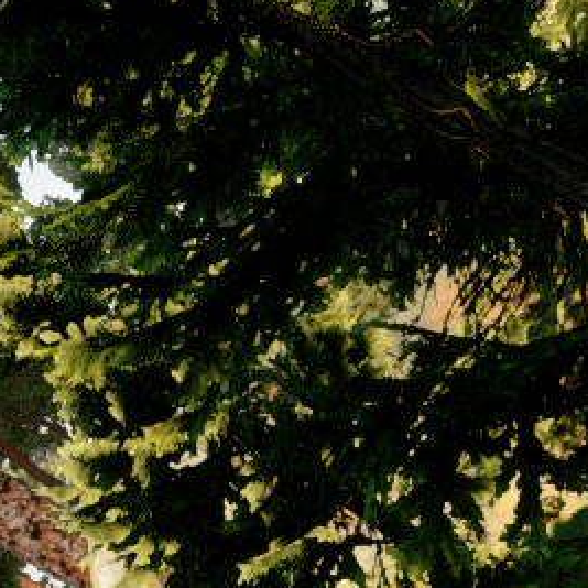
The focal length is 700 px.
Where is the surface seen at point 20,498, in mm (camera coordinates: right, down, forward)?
(-6606, 4940, 16426)

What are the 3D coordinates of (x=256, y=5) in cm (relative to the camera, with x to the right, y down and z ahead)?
(-12, -90, 220)

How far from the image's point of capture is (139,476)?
13.3 ft

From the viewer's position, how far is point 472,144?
2.39 metres

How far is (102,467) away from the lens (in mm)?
4243

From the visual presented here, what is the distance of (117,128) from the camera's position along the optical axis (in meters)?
2.11

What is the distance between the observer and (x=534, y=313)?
12019mm

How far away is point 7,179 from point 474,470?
151 ft

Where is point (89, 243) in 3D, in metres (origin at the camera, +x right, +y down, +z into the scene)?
(-0.74, -0.18, 2.49)

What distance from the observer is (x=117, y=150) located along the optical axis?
251 centimetres

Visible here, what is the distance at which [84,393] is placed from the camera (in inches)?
173

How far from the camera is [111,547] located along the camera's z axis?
487 centimetres

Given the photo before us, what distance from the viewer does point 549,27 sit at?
3.70 m
